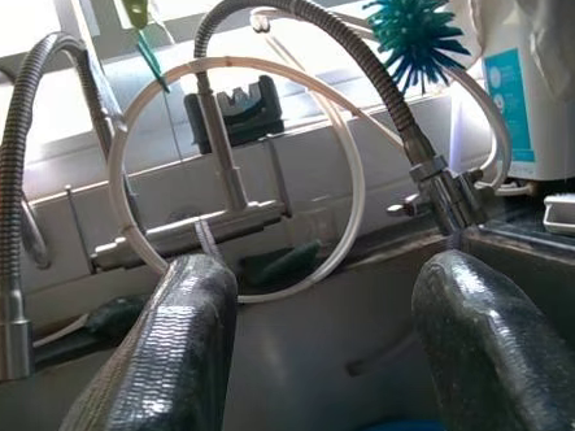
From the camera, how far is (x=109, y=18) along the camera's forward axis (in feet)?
1.467

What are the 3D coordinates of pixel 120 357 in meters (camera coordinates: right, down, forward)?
(-0.021, 0.018, 0.064)

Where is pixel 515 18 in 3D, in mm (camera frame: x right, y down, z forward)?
(187, -161, 431)

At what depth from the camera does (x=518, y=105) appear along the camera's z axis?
1.489 ft

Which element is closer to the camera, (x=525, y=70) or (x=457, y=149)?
(x=525, y=70)

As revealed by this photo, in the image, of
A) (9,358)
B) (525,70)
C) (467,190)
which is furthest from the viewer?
(525,70)

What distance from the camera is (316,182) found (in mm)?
505

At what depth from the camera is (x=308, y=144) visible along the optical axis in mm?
510

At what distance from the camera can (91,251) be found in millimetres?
466

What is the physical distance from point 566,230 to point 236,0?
12.02 inches

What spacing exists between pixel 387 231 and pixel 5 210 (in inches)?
13.59

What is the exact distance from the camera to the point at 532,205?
46.0 centimetres

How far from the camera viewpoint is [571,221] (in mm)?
389

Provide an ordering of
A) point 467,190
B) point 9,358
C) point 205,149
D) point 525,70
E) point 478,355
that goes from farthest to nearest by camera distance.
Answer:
point 205,149
point 525,70
point 467,190
point 9,358
point 478,355

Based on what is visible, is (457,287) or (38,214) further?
(38,214)

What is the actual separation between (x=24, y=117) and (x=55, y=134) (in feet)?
0.587

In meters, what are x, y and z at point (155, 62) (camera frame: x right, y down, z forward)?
(-0.109, -0.125, 0.435)

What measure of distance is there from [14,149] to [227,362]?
0.916 ft

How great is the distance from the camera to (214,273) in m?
0.093

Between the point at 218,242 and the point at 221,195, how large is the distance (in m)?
0.055

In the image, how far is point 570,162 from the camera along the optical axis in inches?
16.85

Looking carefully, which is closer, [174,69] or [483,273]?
[483,273]

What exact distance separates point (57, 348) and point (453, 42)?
397mm
